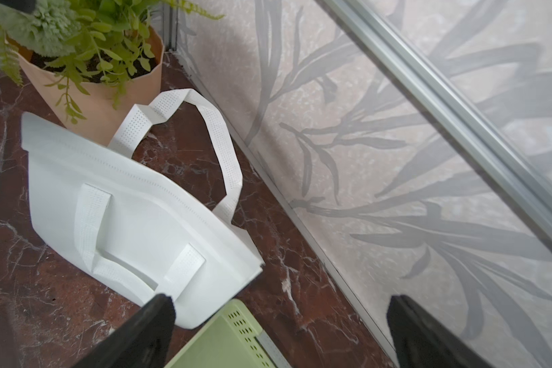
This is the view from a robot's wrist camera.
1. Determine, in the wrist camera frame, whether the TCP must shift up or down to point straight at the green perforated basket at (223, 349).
Down
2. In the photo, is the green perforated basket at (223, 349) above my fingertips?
No
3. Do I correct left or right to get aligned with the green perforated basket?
Left
